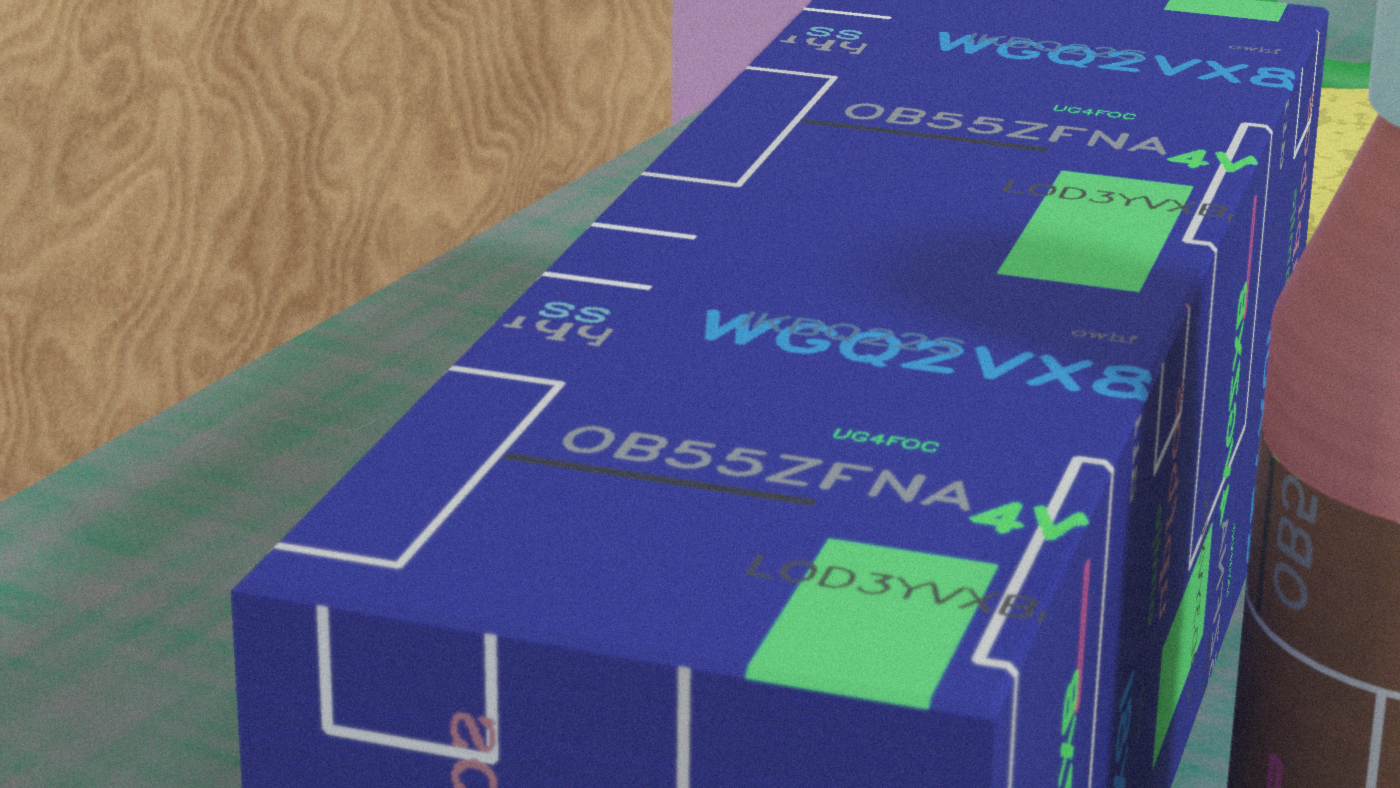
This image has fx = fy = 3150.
Query: 30 in: is point (1102, 571) farther than that from the camera? (yes/no)
Result: no
Query: In this picture, how far from the camera is point (629, 626)? Measure in inches. Roughly is fine.
Result: 11 in
Query: Point (1109, 719) is how far from the camera? Measure in inches. Roughly is fine.
Result: 13 in
